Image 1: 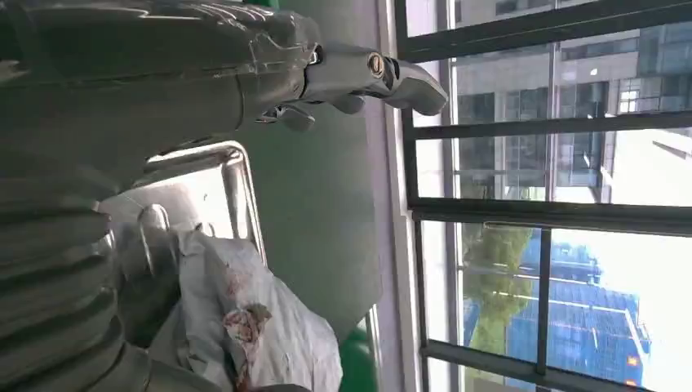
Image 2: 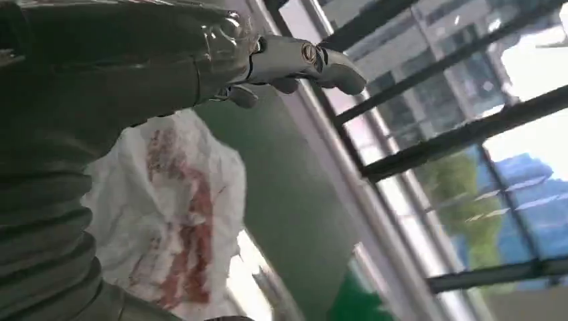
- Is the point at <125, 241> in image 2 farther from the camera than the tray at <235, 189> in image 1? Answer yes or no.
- no
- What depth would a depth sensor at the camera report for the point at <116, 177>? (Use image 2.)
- 10.6 inches
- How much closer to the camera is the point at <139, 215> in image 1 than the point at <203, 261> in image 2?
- 1.9 inches
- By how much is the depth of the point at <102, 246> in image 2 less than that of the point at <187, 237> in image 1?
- 2.2 inches
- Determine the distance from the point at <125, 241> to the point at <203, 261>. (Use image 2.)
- 3.4 inches
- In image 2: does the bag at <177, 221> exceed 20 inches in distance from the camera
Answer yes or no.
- no
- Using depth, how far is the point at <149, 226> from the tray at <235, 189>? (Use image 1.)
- 3.5 inches
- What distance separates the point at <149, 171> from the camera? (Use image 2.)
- 11.7 inches
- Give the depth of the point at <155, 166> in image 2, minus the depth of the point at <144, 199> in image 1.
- 1.6 inches
